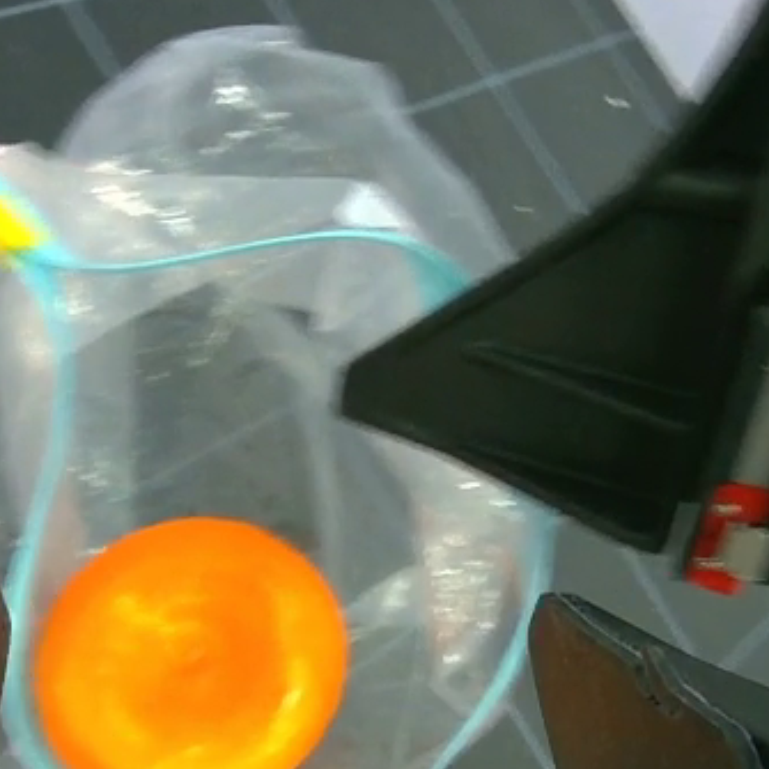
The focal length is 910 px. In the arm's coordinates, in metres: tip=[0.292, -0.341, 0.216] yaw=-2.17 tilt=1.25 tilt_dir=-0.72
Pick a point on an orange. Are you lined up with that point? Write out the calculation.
Orange: pixel (191, 648)
Going straight down, the gripper lands at: (152, 689)
Gap right in the image ≈ 0.009 m
Gap up in the image ≈ 0.010 m
Image right, in the arm's axes = (cos(yaw), sin(yaw)) = (cos(-2.17), sin(-2.17)) = (-0.564, -0.826)
Image up, in the arm's axes = (-sin(yaw), cos(yaw)) = (0.826, -0.564)
Move = gap right · image right + gap up · image up = 0.009 · (-0.564, -0.826) + 0.010 · (0.826, -0.564) = (0.003, -0.013) m
New position = tip + move = (0.292, -0.341) + (0.003, -0.013) = (0.295, -0.354) m
Distance to move = √(0.003² + (-0.013)²) = 0.013 m
Lined up (within 0.02 m)? 0.013 < 0.02, so yes
